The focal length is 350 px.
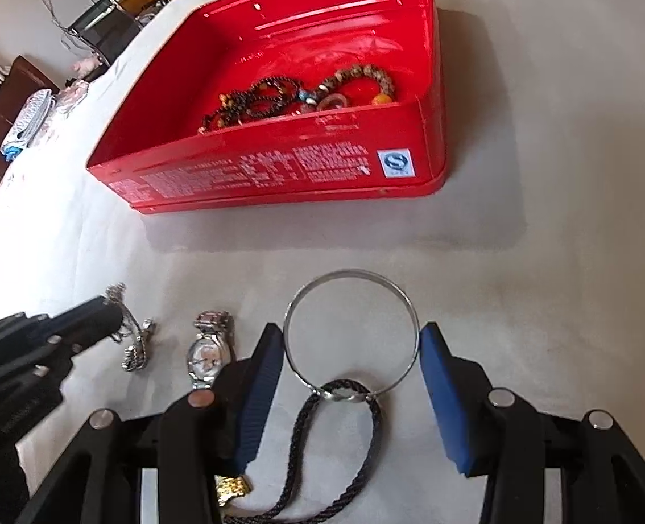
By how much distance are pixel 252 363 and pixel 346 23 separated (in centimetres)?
32.1

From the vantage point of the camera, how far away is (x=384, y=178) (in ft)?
0.562

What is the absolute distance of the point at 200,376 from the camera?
0.179 meters

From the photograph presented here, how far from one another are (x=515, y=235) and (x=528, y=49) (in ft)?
0.558

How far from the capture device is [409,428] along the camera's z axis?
13.8 centimetres

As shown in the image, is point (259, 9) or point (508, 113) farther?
point (259, 9)

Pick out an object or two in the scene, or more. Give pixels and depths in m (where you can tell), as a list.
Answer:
- black braided cord (327, 448)
- silver chain (135, 346)
- silver wristwatch (207, 355): 0.183 m
- silver bangle (351, 330)
- red box (267, 176): 0.187 m

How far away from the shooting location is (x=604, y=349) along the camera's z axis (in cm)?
11.7

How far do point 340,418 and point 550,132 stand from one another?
0.199 meters

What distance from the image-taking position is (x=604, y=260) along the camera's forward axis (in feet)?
0.429

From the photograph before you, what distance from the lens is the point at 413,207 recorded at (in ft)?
0.592

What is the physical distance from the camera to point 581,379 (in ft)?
0.382

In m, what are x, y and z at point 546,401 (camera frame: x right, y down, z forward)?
(0.095, 0.062, 0.120)

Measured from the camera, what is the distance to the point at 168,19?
1.719 ft

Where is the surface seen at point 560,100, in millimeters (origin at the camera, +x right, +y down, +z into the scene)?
(156, -106, 173)

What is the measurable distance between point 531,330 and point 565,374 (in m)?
0.027

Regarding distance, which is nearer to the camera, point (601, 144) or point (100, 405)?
point (601, 144)
